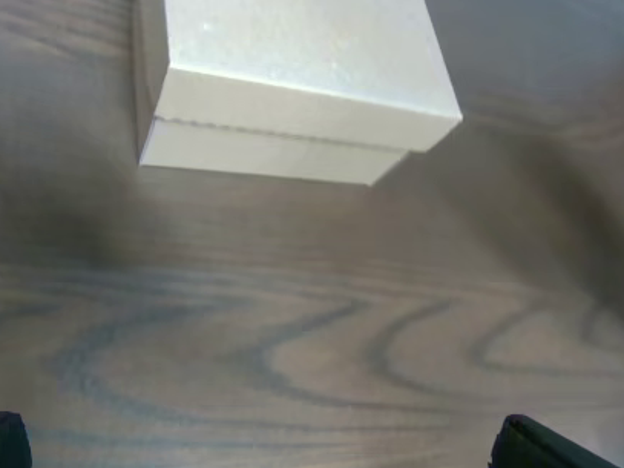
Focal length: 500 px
how much do i slide the jaws over and up or down so they're lined up on the box at 292,77
Reply in plain English.
Answer: Move the gripper 2.0cm right and 4.4cm up.
How far in the gripper's pointing direction does the box at 292,77 lie beyond the fingertips? Reply in plain English.
Answer: Looks like 22.3cm.
